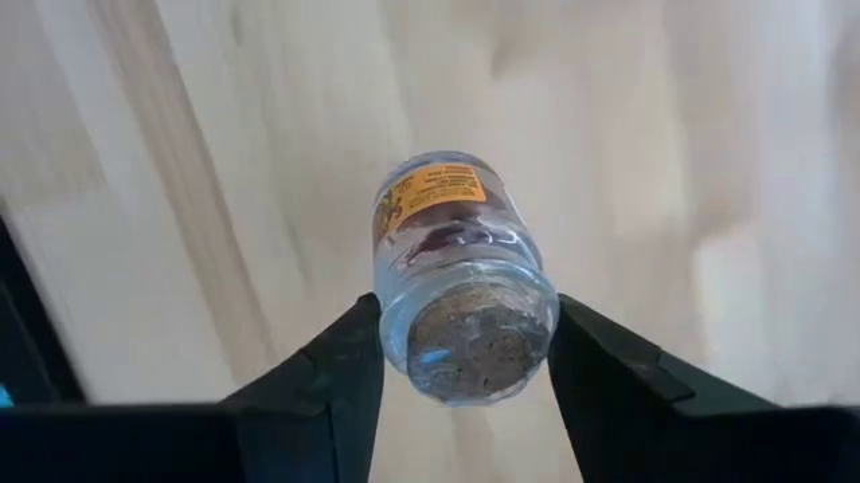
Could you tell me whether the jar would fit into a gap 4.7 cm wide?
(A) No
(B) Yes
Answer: B
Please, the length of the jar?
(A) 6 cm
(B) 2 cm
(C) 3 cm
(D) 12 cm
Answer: A
